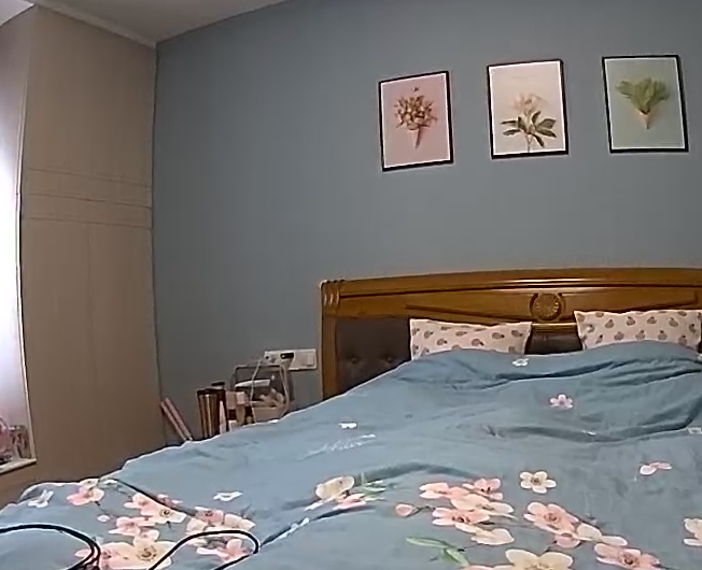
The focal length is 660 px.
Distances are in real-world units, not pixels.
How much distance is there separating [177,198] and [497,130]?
5.042ft

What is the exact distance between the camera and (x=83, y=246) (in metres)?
2.758

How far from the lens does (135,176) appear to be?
308.4cm

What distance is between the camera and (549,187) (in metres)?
2.418

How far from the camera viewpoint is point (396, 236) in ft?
8.732

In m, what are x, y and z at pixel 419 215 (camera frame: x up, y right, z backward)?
(0.278, 0.264, -2.624)

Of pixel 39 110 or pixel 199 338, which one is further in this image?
pixel 199 338

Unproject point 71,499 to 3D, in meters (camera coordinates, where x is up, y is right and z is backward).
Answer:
(-0.370, -0.540, -1.125)

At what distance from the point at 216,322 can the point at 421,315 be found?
102.4 cm

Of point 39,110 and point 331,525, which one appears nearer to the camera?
point 331,525

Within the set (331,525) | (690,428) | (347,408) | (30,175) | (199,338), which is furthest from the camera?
(199,338)

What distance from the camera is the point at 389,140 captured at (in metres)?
2.691

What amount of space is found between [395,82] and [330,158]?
422mm

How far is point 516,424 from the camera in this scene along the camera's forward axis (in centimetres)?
144.1

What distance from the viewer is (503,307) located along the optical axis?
2375 mm

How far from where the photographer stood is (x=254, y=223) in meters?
2.943

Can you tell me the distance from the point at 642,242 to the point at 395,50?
129.1 cm

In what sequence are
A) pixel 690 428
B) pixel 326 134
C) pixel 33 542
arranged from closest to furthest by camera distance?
1. pixel 33 542
2. pixel 690 428
3. pixel 326 134

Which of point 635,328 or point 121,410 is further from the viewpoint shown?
point 121,410

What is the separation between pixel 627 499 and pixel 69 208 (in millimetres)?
2506

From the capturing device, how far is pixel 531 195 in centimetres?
244.5

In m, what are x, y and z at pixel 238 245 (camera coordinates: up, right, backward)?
(0.188, -0.508, -2.973)

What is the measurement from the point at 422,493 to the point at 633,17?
7.257ft
